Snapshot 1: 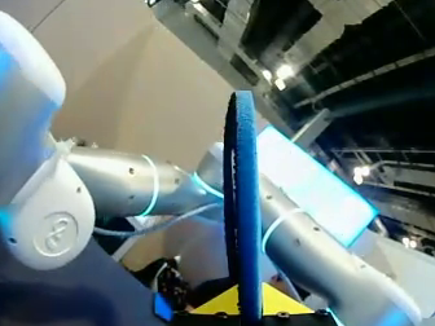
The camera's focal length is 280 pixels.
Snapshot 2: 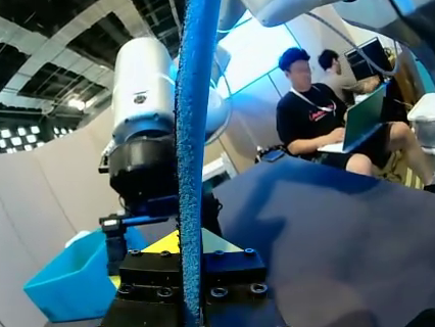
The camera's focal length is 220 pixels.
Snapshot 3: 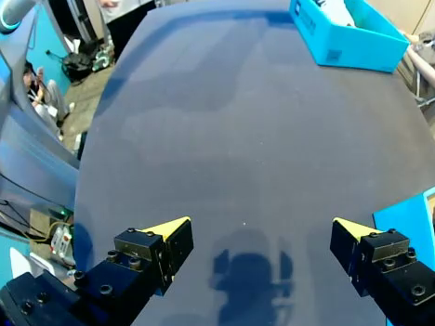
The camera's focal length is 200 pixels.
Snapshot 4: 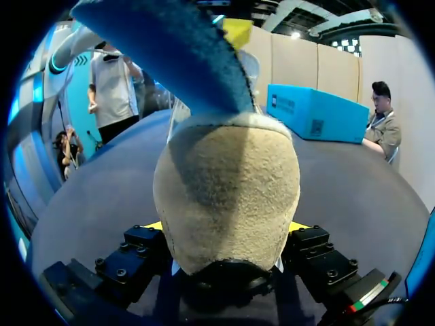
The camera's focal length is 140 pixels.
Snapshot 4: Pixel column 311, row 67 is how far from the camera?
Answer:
161 cm
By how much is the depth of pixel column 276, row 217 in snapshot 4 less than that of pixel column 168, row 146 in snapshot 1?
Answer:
221 cm
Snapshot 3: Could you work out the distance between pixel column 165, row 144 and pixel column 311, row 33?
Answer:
49 cm
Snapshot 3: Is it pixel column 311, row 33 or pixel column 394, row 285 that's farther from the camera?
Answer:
pixel column 311, row 33
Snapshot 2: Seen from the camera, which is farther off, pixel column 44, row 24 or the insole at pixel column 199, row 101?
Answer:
pixel column 44, row 24
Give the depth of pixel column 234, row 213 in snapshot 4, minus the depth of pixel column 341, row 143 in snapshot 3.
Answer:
-29 cm
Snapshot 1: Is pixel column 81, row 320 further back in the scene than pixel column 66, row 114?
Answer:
no
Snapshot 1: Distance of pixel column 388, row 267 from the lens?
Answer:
223 cm
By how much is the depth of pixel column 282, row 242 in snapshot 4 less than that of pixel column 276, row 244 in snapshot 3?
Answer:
23 cm
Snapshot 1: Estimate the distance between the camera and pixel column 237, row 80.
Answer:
948 cm
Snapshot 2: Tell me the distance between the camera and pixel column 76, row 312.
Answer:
37 cm
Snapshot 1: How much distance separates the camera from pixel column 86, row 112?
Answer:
229 cm
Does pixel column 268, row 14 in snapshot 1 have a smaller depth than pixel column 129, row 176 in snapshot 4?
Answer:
no
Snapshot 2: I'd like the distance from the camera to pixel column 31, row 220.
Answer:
146 cm
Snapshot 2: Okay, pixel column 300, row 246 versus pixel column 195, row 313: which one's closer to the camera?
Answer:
pixel column 195, row 313
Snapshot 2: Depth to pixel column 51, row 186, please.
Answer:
191 cm
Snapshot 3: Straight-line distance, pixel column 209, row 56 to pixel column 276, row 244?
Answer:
50 cm
